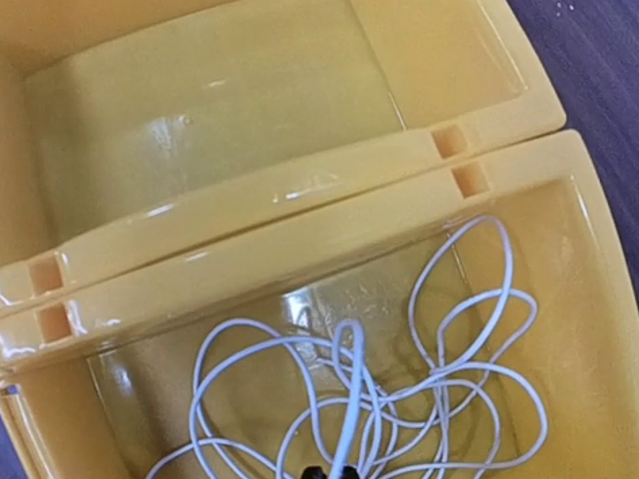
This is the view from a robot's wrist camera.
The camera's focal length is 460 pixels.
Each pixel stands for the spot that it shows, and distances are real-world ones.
| Distance (the spot at (445, 298), the spot at (272, 104)) | 9.8 cm |
| the spot at (445, 298) depth value | 16.5 cm |
| the spot at (272, 104) behind the spot at (570, 226) (depth) | 7.4 cm |
| farther target (the spot at (308, 259), the spot at (6, 239)) | The spot at (6, 239) |
